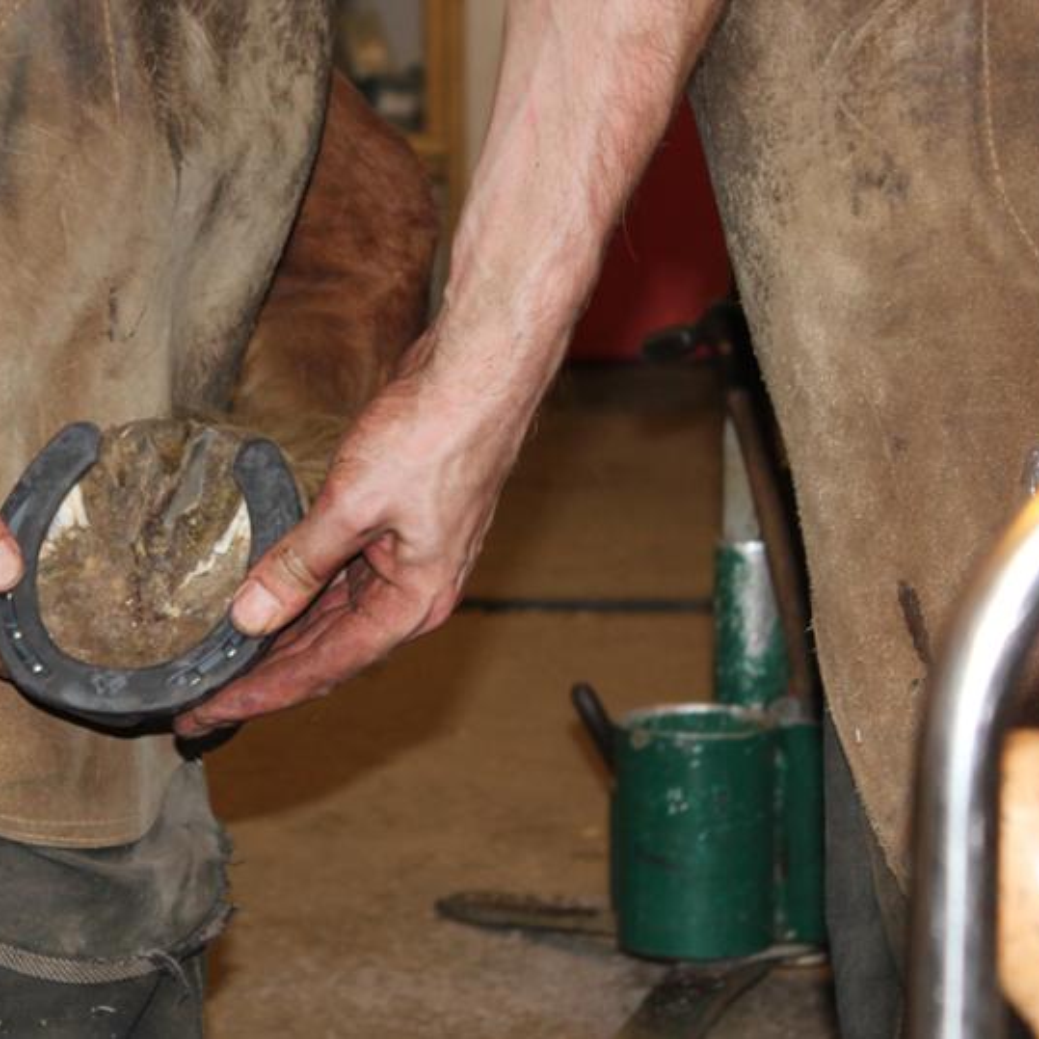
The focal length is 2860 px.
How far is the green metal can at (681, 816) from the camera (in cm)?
239.8
